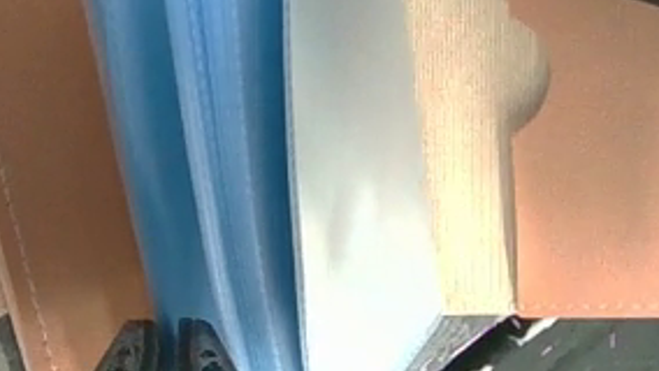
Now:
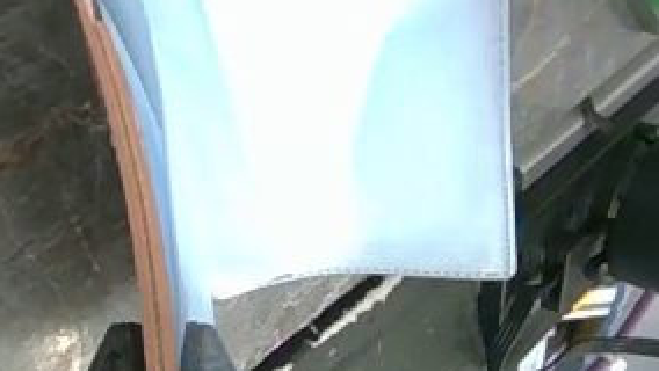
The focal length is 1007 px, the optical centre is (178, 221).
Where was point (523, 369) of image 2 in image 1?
out of view
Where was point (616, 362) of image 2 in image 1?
out of view
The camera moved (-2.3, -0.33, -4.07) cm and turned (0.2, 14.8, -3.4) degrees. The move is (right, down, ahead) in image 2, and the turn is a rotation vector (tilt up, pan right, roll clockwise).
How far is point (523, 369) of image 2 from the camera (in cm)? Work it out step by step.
Same point in image 1: out of view, so can't triangulate
Estimated depth ≈ 41.6 cm
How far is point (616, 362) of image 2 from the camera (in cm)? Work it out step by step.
Same point in image 1: out of view, so can't triangulate
Estimated depth ≈ 49.9 cm
